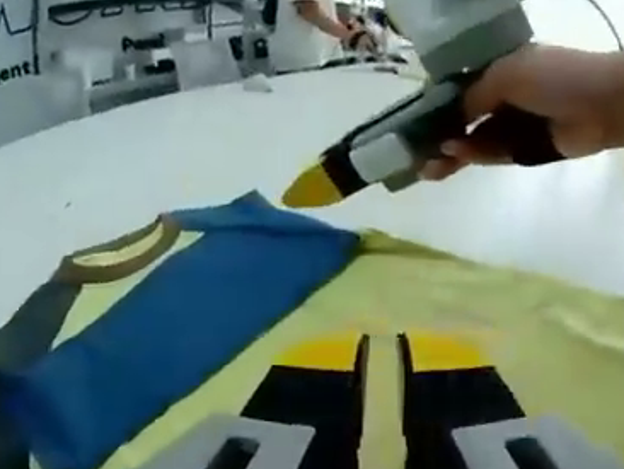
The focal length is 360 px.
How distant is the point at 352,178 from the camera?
19.9cm

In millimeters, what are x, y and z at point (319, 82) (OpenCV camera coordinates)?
(15, -508, 1150)

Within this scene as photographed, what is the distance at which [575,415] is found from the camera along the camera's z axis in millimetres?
150

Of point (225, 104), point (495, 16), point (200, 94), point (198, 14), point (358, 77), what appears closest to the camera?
point (495, 16)

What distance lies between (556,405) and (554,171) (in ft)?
1.38

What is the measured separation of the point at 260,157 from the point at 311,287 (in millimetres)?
301

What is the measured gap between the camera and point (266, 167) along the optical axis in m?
0.49

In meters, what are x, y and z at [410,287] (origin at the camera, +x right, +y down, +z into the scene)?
(0.074, 0.042, 0.271)

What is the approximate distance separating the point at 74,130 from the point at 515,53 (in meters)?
0.94

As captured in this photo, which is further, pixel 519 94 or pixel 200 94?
pixel 200 94

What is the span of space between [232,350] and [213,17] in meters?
3.17

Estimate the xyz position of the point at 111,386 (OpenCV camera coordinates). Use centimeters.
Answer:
(-12.8, 9.8, 18.7)

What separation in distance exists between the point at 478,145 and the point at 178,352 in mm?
221

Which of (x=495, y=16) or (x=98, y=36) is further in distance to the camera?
(x=98, y=36)

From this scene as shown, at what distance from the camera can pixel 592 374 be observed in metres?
0.17

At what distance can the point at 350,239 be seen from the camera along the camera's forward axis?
0.31 meters

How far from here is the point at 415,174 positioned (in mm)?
192

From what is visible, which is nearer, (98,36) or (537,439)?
(537,439)

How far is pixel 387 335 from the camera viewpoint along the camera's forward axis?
0.760 feet

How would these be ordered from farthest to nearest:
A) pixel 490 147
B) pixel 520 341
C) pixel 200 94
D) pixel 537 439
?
1. pixel 200 94
2. pixel 520 341
3. pixel 490 147
4. pixel 537 439

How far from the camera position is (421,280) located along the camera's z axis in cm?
27.7

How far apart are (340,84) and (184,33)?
1839 millimetres

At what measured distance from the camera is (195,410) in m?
0.18
